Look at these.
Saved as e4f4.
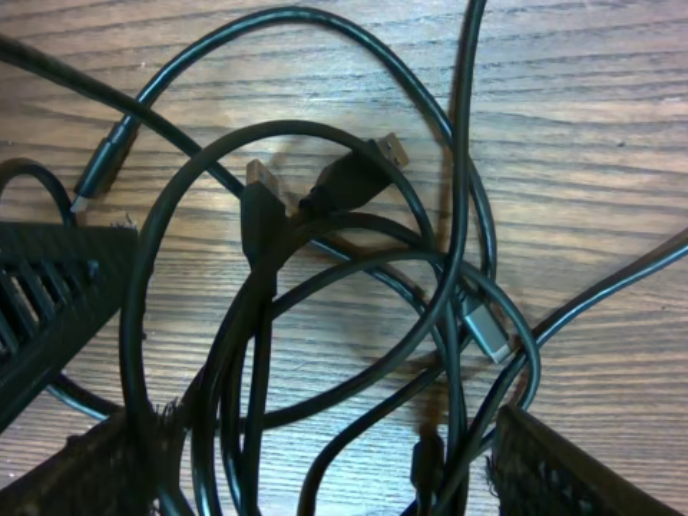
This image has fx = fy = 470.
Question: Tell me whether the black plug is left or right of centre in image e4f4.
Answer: left

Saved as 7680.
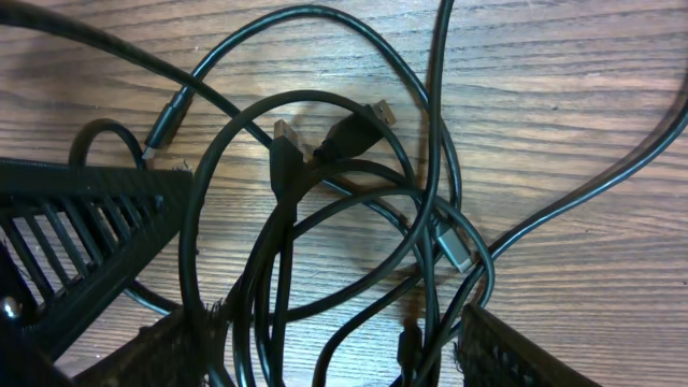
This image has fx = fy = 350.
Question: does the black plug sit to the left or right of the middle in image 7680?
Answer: left

